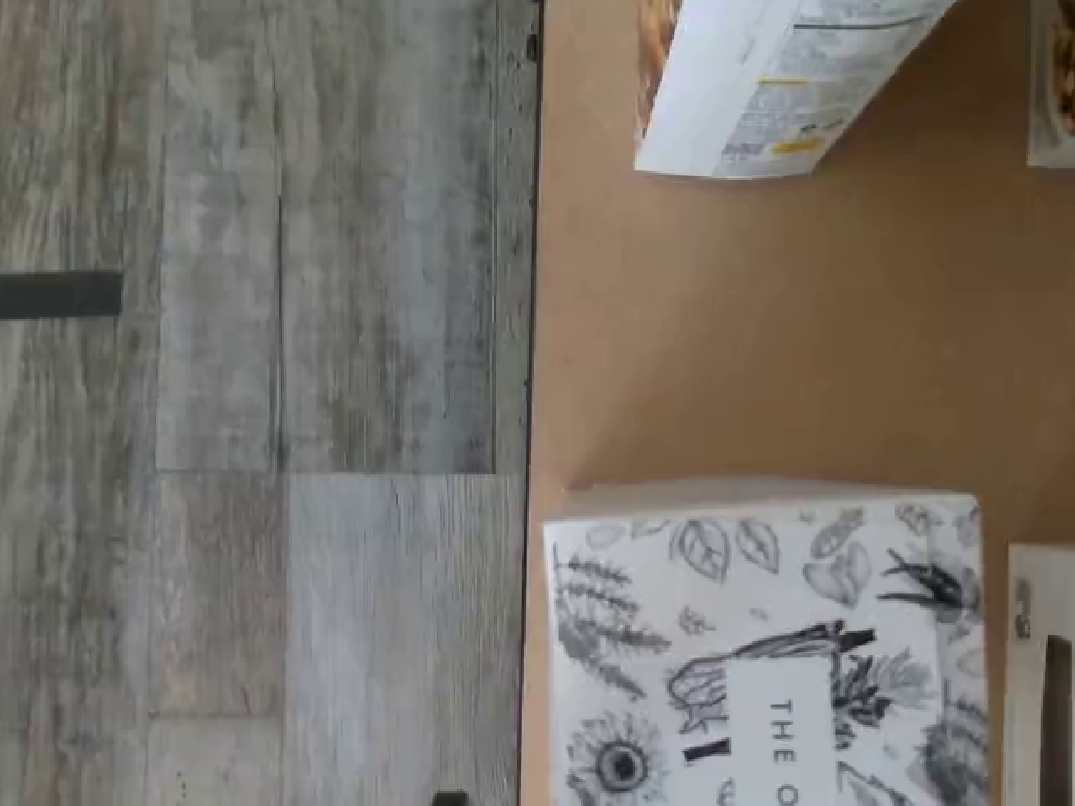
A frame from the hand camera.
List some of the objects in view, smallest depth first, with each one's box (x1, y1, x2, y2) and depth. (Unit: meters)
- white food box: [544, 479, 988, 806], 0.146 m
- white food box: [635, 0, 954, 178], 0.253 m

